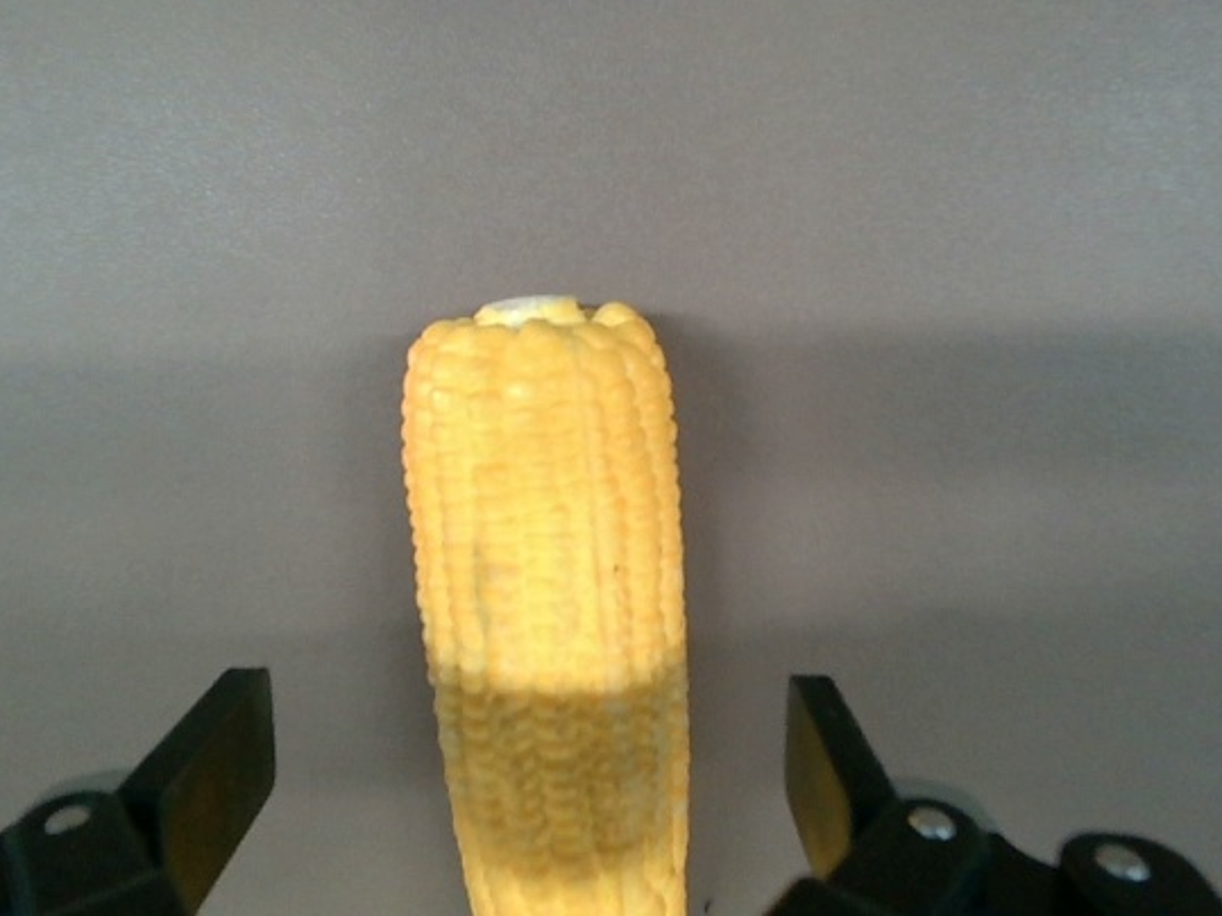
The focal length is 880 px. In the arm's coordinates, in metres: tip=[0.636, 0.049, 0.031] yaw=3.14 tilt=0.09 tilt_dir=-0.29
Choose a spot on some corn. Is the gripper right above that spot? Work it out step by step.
Corn: pixel (547, 601)
Where the gripper would land: (537, 694)
Error right in the picture ≈ 0.004 m
Error up in the picture ≈ 0.022 m
Picture right, in the arm's axes = (cos(yaw), sin(yaw)) = (cos(3.14), sin(3.14)) = (-1.000, 0.002)
Picture up, in the arm's axes = (-sin(yaw), cos(yaw)) = (-0.002, -1.000)
Move = error right × picture right + error up × picture up = 0.004 × (-1.000, 0.002) + 0.022 × (-0.002, -1.000) = (-0.004, -0.022) m
Target = tip + move = (0.636, 0.049) + (-0.004, -0.022) = (0.632, 0.027) m
Length of the move = √((-0.004)² + (-0.022)²) = 0.022 m
Lined up (within 0.02 m)? 0.022 ≥ 0.02, so no
